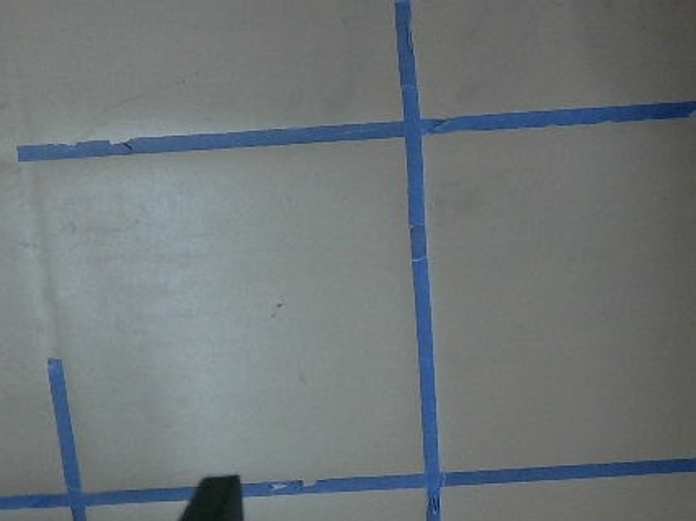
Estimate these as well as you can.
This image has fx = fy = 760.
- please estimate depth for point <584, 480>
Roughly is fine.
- 509 millimetres
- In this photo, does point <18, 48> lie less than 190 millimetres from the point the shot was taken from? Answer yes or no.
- no
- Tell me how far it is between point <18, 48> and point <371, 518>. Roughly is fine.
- 379 millimetres
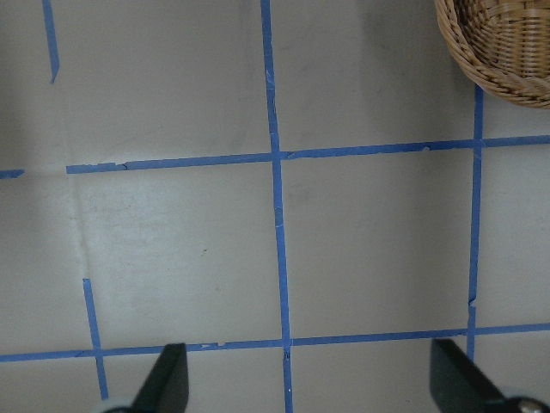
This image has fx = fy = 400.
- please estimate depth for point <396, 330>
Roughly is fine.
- 507 millimetres
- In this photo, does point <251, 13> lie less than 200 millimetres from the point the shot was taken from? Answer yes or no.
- no
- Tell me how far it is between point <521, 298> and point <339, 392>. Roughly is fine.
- 260 millimetres
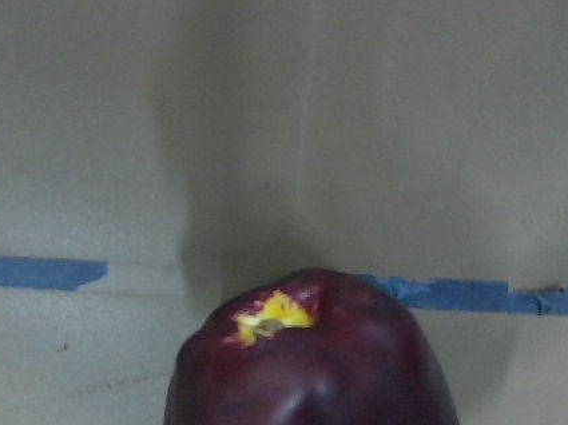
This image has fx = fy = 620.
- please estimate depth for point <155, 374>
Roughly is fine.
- 182 millimetres
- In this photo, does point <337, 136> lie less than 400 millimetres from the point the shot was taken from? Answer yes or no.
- yes
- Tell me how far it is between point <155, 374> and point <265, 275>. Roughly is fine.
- 47 millimetres
